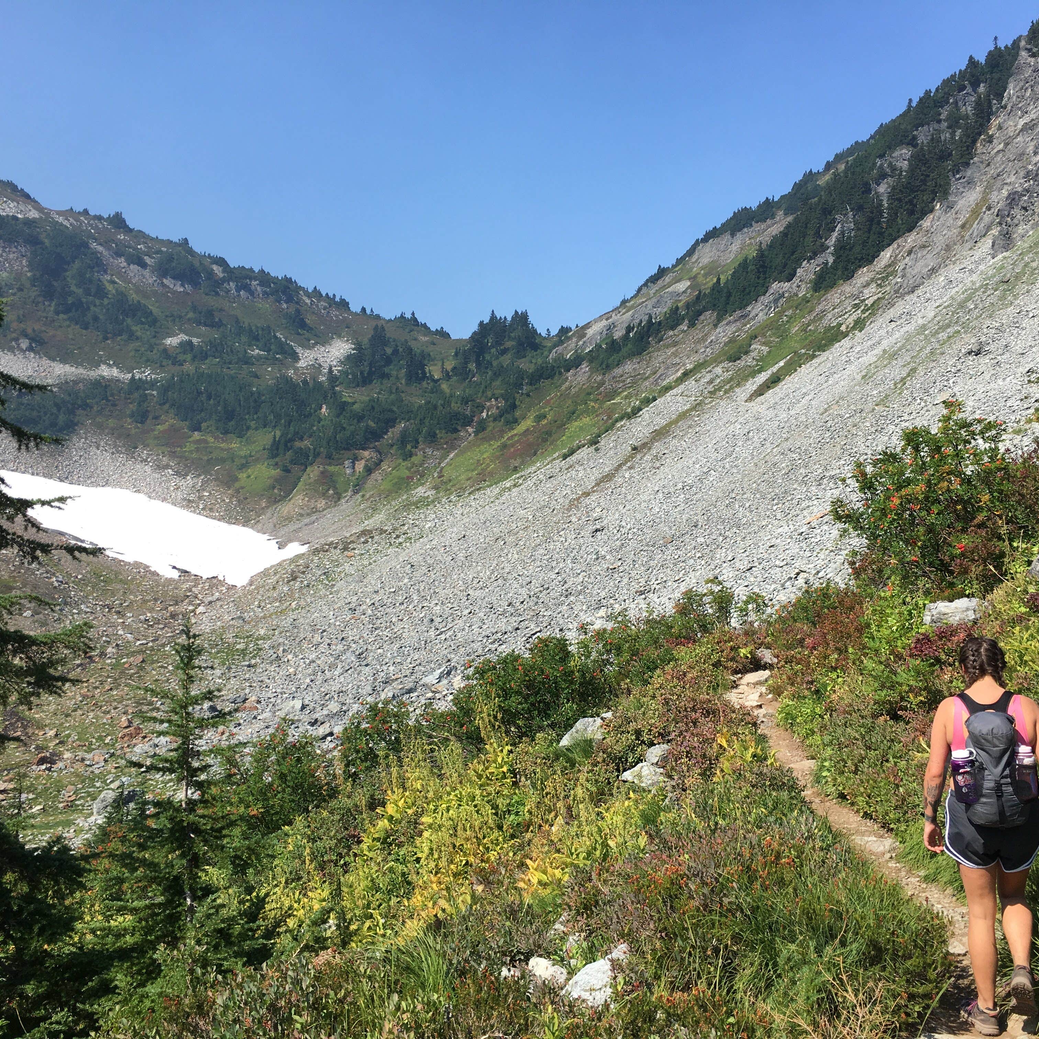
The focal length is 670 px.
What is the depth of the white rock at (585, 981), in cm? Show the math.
Edges: (562, 990), (611, 990)
Physical size: about 29.8 cm
Size in pixels = 611 - 562 = 49 px
Depth = focal length * physical size / size in pixels = 670 * 29.8 / 49 = 407.5 cm
